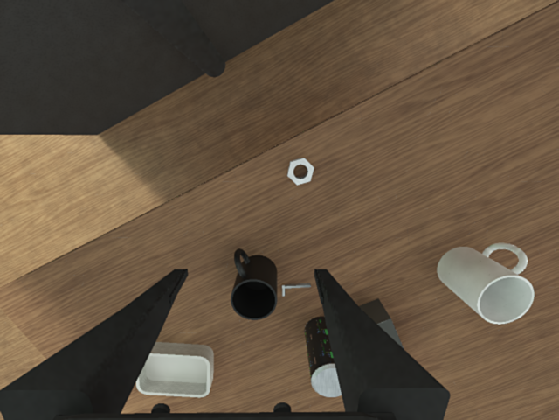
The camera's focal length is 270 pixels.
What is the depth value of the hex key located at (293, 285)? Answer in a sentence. The camera is separated from the hex key located at (293, 285) by 502mm.
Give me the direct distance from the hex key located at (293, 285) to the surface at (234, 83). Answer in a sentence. The distance of the hex key located at (293, 285) from the surface at (234, 83) is about 826mm.
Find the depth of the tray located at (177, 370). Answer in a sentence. The tray located at (177, 370) sits 558mm from the camera.
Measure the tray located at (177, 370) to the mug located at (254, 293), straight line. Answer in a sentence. Between the tray located at (177, 370) and the mug located at (254, 293), the distance is 254mm.
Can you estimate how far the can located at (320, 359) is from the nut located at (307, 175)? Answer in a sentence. Going straight from the nut located at (307, 175) to the can located at (320, 359) covers 296mm.
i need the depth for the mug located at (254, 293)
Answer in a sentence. From the viewpoint of this photo, the mug located at (254, 293) is 494mm away.
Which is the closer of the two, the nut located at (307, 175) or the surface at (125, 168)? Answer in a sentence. Of the nut located at (307, 175) and the surface at (125, 168), nearest the camera position is the nut located at (307, 175).
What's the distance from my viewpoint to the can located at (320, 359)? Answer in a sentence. The can located at (320, 359) lies at roughly 427mm from the camera.
